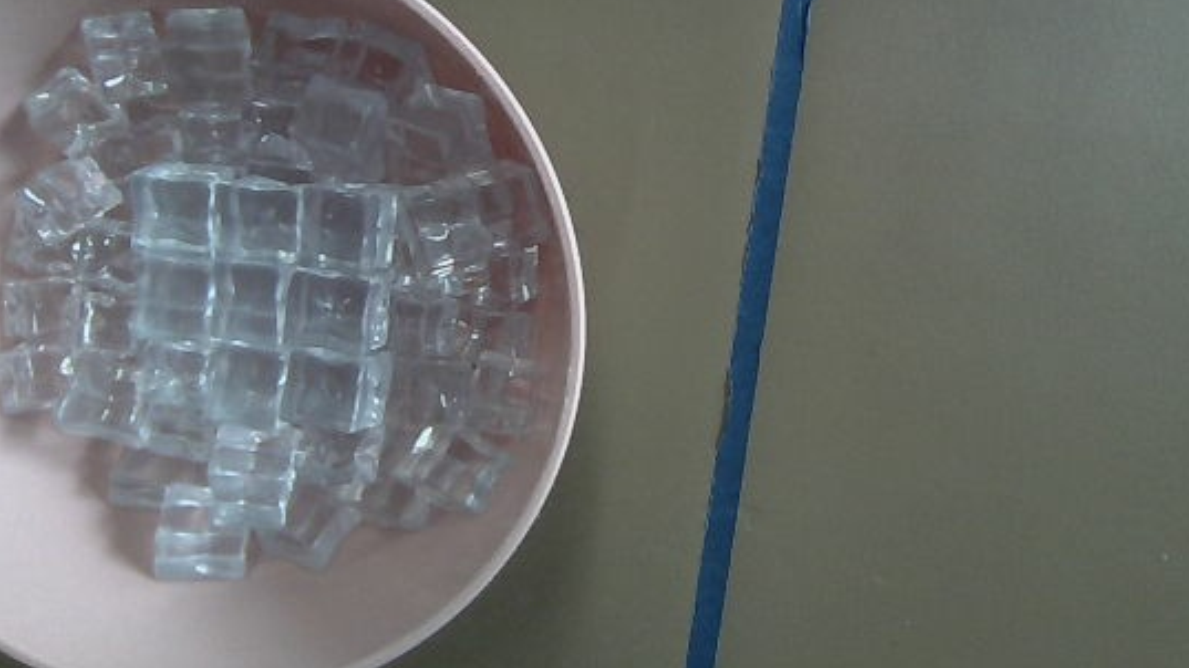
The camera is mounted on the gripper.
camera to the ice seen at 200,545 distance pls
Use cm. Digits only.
30.5

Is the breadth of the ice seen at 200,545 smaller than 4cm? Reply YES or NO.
YES.

